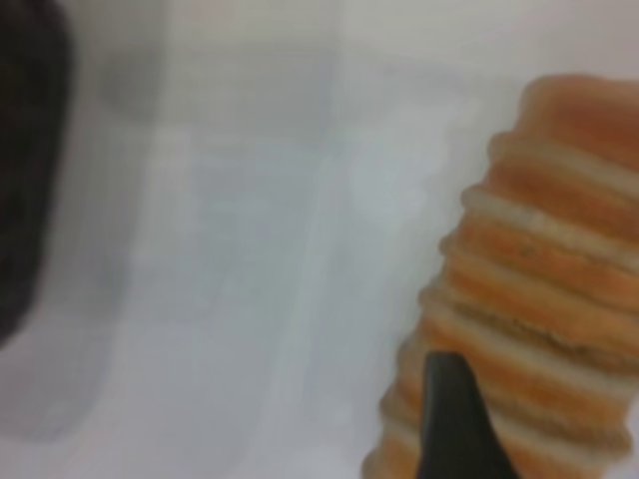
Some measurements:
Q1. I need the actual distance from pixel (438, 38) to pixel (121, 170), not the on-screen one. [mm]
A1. 126

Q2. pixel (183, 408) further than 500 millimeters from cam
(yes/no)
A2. No.

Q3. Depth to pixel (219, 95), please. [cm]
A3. 22.2

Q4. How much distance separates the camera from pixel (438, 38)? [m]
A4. 0.200

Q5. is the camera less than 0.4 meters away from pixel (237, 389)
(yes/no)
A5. Yes.

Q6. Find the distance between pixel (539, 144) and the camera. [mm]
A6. 155

